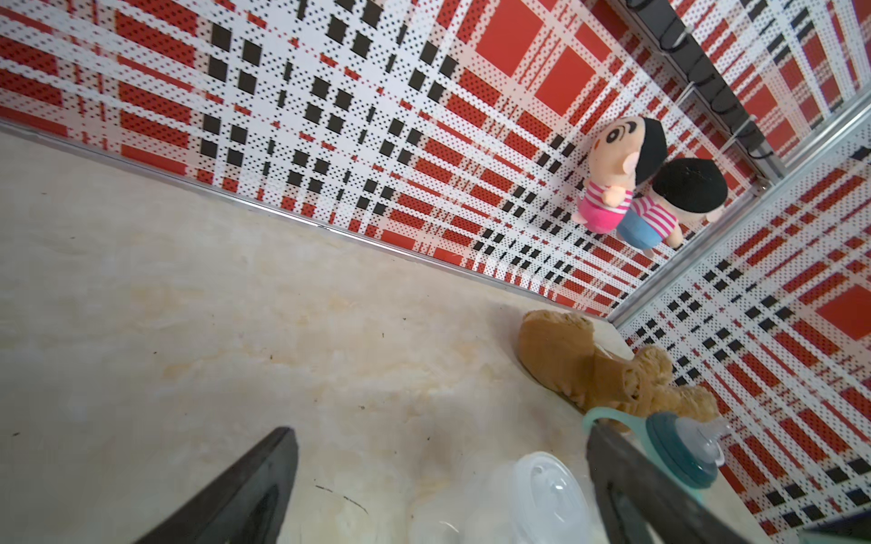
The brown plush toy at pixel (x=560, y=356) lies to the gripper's right.
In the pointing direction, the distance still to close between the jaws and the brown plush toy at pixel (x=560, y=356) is 28.4 cm.
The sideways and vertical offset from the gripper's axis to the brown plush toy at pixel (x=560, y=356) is 17.8 cm to the right and 22.2 cm down.
